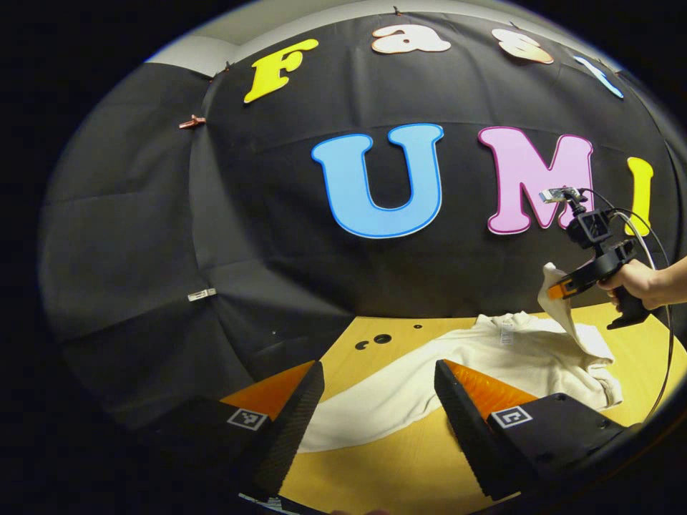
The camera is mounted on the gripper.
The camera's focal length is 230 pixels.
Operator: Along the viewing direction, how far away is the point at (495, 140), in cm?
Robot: ~37.3 centimeters
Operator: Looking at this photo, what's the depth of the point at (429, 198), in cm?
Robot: ~48.8 centimeters
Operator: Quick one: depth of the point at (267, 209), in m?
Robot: ~0.675 meters
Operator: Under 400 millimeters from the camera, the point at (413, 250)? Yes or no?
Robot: No
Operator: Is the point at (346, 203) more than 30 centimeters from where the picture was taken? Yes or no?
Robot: Yes
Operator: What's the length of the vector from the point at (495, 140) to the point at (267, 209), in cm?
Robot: ~66.4 centimeters
